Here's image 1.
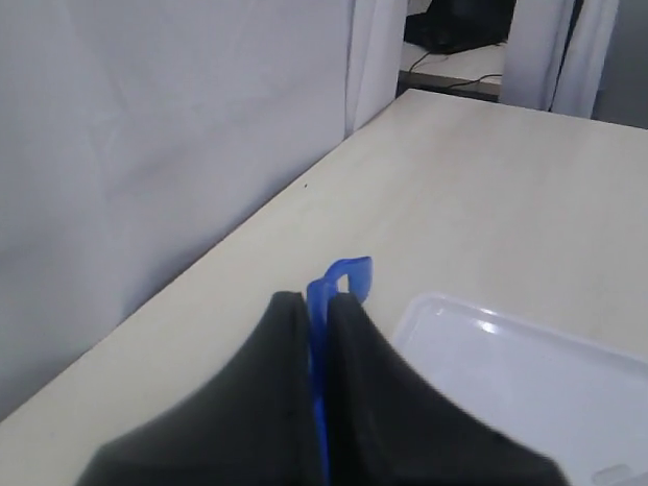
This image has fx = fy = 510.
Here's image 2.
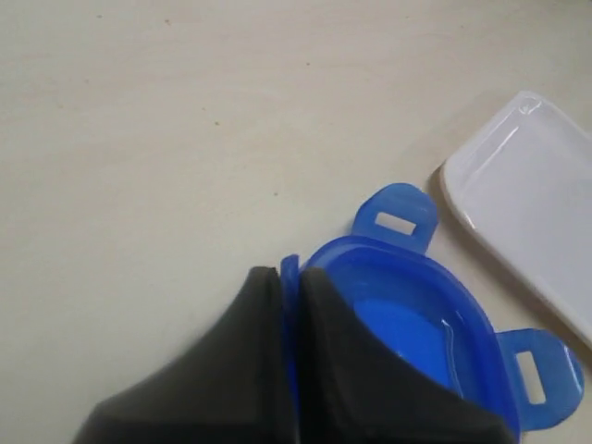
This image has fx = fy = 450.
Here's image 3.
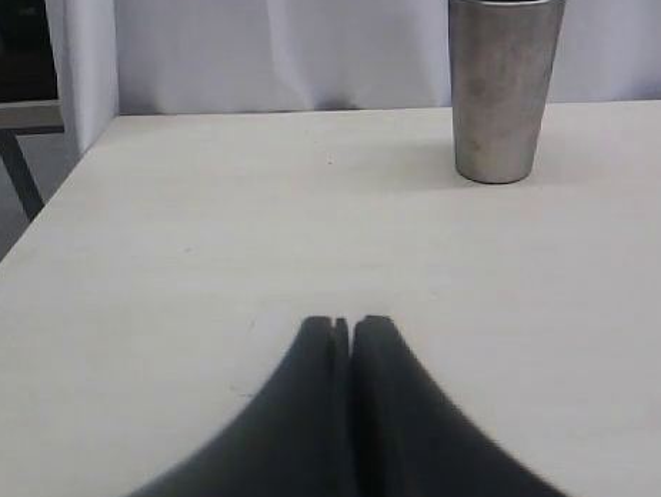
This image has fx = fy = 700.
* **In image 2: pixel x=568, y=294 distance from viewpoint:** 8 inches
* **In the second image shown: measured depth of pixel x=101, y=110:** 6 inches
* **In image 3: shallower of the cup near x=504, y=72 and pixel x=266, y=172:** the cup near x=504, y=72
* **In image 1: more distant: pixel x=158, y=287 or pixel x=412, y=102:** pixel x=412, y=102
